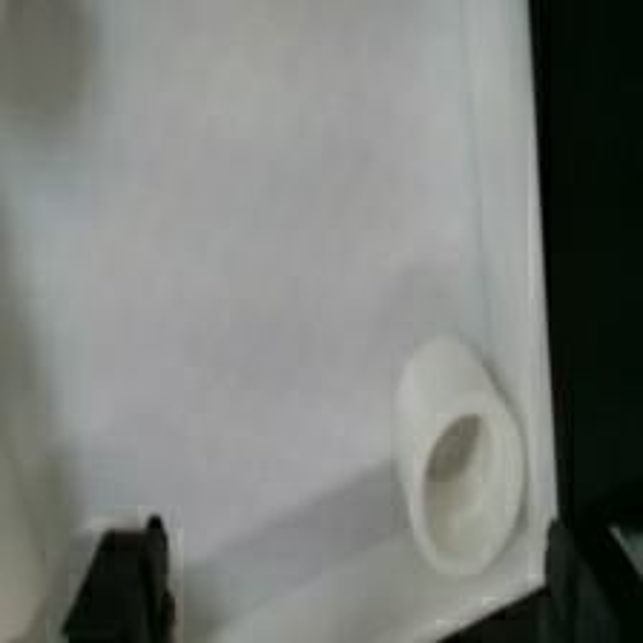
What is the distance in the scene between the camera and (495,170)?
0.471 ft

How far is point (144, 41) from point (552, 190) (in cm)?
12.9

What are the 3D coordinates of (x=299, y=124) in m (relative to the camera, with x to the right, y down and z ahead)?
(-0.008, -0.033, 0.140)

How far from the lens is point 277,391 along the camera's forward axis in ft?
0.501

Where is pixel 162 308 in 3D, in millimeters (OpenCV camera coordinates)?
(-53, -1, 145)

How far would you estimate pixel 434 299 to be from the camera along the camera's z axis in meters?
0.152

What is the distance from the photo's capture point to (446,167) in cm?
14.5

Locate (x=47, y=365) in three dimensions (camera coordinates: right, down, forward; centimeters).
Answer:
(-8.7, 0.9, 14.2)

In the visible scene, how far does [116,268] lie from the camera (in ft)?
0.463

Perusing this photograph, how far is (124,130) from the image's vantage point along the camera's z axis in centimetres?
13.5

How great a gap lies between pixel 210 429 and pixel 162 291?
3.0 centimetres

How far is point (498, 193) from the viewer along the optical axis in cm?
14.5

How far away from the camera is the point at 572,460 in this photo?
16.6cm

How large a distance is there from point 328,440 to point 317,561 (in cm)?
2.5

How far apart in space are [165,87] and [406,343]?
0.291ft

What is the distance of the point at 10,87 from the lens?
0.423 ft

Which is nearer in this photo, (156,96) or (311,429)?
(156,96)

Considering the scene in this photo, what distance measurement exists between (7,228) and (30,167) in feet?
0.041

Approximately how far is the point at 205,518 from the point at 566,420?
12.9cm

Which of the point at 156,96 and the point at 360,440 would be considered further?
the point at 360,440
